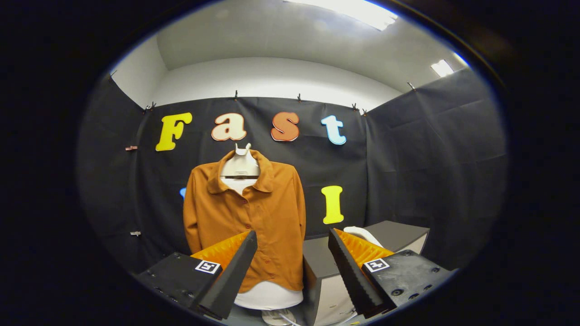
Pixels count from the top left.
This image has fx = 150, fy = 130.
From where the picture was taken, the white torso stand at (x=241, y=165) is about 491 millimetres away.
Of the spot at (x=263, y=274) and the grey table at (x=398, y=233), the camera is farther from the grey table at (x=398, y=233).
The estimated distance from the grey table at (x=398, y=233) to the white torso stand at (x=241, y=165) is 719 millimetres.
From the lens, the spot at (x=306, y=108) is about 1090 millimetres away.
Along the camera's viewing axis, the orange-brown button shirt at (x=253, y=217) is 444 millimetres out.
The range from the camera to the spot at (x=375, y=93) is 2188 millimetres.
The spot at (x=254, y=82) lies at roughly 1515 millimetres from the camera.
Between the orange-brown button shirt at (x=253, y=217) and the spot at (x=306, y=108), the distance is 1002 millimetres.
